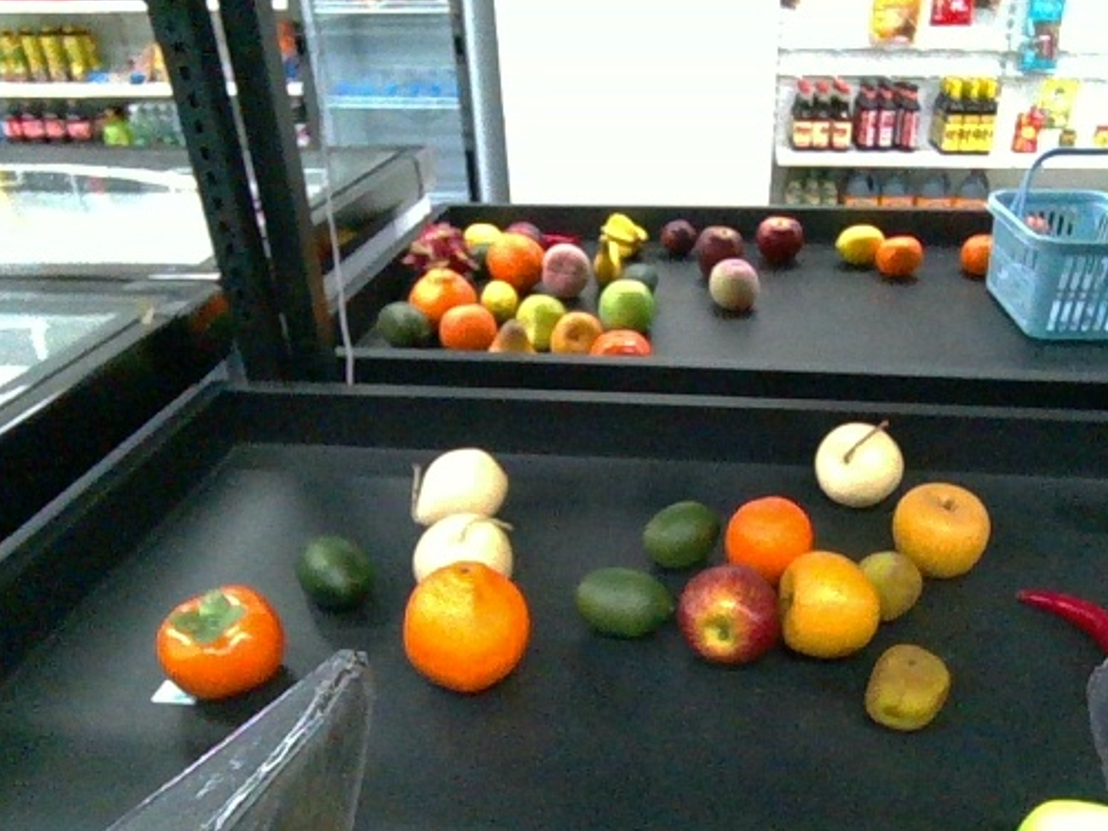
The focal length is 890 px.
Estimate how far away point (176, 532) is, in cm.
88.1
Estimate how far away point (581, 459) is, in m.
0.995
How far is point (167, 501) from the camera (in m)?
0.908
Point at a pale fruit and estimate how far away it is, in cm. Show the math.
Pixel: (860, 457)
Edges: (816, 465), (903, 465)
Size in pixels = 903 - 816 = 87 px
Physical size: about 8.6 cm
Distance from the camera = focal length * physical size / size in pixels = 890 * 8.6 / 87 = 88.0 cm
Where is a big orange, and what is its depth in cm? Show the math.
Pixel: (442, 289)
Edges: (417, 304), (466, 280)
Size in pixels = sqrt((466 - 417)^2 + (304 - 280)^2) = 55 px
Physical size: about 8.3 cm
Distance from the camera = focal length * physical size / size in pixels = 890 * 8.3 / 55 = 134.3 cm
